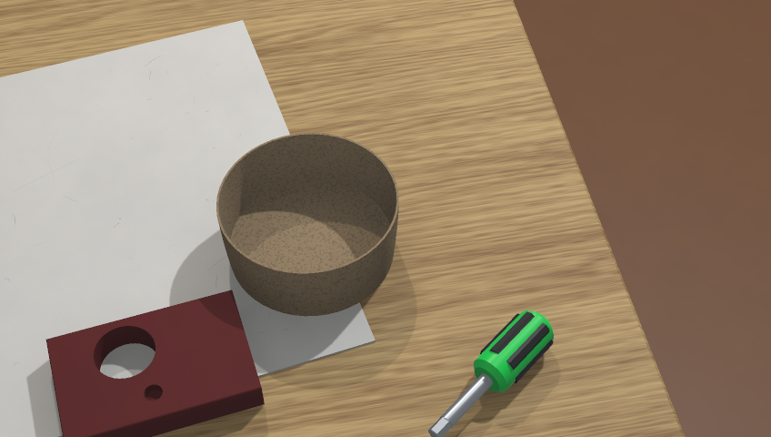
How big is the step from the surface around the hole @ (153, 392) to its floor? 5 mm
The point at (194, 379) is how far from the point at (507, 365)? 162 mm
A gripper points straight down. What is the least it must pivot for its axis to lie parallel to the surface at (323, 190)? 90 degrees
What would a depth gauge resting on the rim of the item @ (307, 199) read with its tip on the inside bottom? 38 mm
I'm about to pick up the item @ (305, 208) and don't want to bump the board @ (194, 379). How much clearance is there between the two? 9 mm
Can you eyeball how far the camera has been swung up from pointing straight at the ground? 39 degrees
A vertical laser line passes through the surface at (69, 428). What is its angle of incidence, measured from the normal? 0 degrees
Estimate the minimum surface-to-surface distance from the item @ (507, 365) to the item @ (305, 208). 73 mm
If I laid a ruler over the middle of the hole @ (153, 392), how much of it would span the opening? 10 mm
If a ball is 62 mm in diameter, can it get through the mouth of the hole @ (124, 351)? no
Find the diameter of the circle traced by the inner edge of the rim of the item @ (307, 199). 98 mm
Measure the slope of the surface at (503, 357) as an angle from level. 8 degrees
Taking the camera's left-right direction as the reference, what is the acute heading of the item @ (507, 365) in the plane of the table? 49 degrees
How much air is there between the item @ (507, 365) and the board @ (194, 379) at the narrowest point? 88 mm
